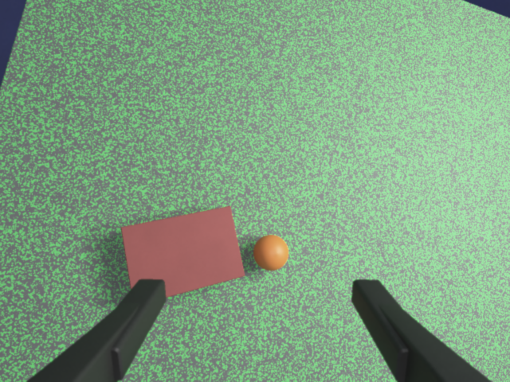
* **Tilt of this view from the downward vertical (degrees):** 17°
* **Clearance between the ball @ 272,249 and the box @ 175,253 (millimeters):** 17 mm
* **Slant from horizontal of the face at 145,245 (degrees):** 0°
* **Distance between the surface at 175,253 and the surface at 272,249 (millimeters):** 99 mm
